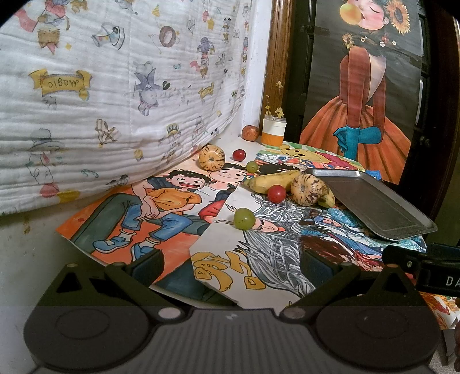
If the robot collected items in top-down order as shown in the photo, which of the painted poster or the banana would be collected earlier?
Answer:
The painted poster.
Turning the image 90 degrees clockwise, in which half would the striped melon land, top or bottom?
Answer:
Bottom.
A scanner reads this picture one horizontal line at a time, beginning with the top line. Which of the green grape at (243, 219) or the apple does it reach first?
Answer:
The apple.
Suppose the robot picks up the green grape at (243, 219), then the painted poster. Which way does its hand move between the picks, right or left?
Answer:
Right.
Which half, top or bottom, does the striped melon occupy after the frame is given a three-quarter turn clockwise?
Answer:
Top.
If two balls were rolled at equal speed straight from the camera, one to the painted poster and one to the banana, which object would be hit first, the painted poster or the banana?
Answer:
The banana.
